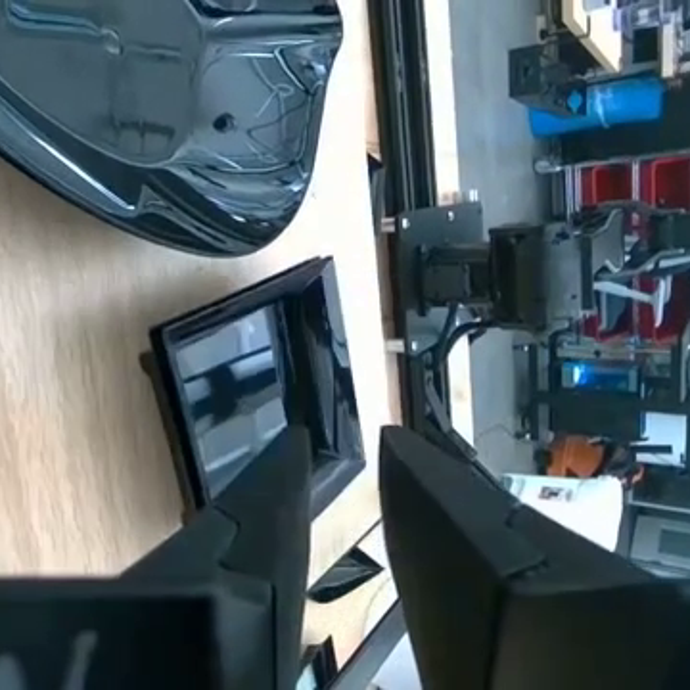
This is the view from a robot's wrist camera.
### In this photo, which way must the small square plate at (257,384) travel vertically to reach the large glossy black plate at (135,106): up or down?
up

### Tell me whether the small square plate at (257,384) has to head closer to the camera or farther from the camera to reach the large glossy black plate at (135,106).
closer

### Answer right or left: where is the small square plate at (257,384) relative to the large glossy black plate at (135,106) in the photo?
right

